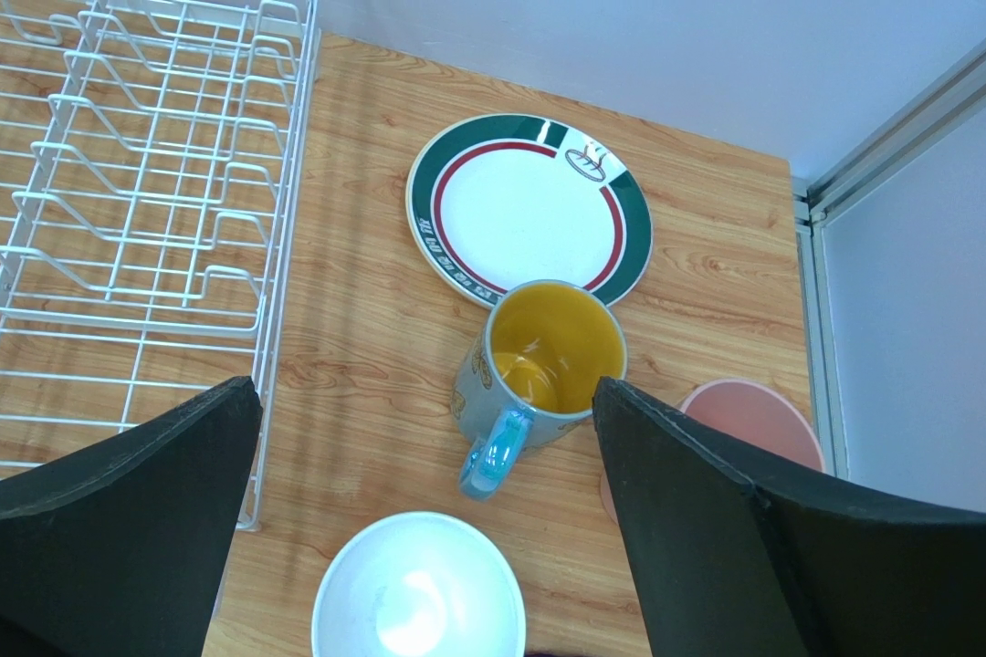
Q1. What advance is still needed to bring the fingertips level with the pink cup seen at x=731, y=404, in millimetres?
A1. Around 102 mm to go.

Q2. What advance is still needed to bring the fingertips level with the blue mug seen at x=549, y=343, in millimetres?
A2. Around 173 mm to go.

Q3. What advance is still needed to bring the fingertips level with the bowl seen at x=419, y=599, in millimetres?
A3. Around 20 mm to go.

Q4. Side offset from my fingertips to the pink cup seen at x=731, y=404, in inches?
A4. 7.0 in to the right, more or less.

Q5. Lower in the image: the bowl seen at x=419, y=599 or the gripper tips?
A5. The bowl seen at x=419, y=599 is lower in the image.

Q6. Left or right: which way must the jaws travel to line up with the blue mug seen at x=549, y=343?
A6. From what I can see, right.

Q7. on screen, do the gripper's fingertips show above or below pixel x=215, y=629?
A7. The gripper's fingertips appear above pixel x=215, y=629 in the image.

